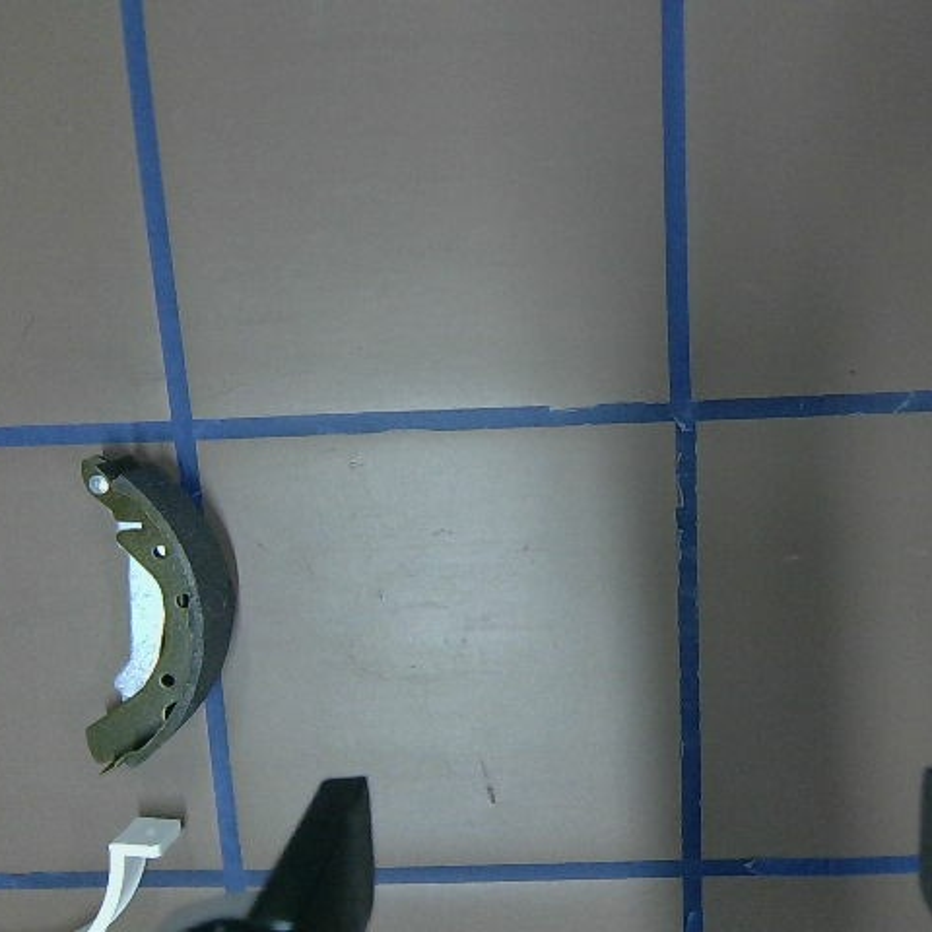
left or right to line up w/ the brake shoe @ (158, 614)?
left
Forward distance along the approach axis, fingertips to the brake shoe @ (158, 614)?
27.0 cm
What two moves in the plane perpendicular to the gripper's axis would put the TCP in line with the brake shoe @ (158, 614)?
21.4 cm left, 4.4 cm down
